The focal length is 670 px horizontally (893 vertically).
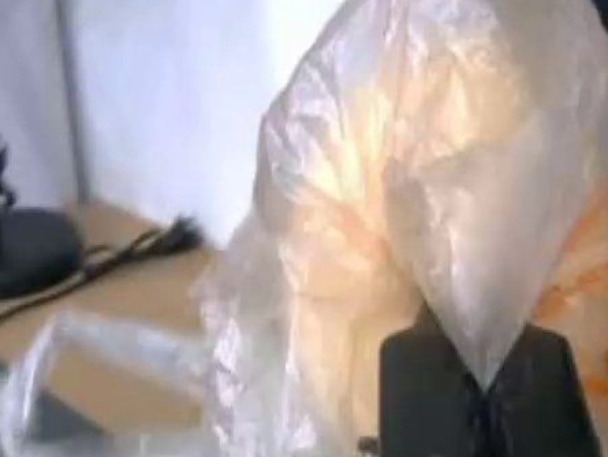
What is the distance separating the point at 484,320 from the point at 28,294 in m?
0.681

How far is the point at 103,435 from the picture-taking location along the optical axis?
0.538m

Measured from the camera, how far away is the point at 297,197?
0.515 ft

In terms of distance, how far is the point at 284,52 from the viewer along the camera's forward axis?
686mm

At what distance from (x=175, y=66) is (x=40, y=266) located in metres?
0.218

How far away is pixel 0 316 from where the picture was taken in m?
0.693

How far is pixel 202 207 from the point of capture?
32.08 inches

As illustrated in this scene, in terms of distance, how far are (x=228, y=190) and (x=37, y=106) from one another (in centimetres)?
29.4

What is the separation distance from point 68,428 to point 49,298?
204 millimetres

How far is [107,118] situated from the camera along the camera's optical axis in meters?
0.888

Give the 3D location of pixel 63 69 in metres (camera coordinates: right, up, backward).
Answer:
(-0.291, 0.143, -0.886)

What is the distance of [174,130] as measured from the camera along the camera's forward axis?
0.814 meters

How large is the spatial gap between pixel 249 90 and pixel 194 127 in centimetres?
9.5

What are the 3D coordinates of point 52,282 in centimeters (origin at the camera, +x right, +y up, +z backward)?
(-25.9, -4.5, -73.8)

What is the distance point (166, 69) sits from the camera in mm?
800

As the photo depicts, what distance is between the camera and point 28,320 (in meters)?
0.688

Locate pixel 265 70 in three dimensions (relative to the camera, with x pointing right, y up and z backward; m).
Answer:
(-0.036, 0.118, -0.706)

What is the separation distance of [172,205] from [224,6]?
212 millimetres
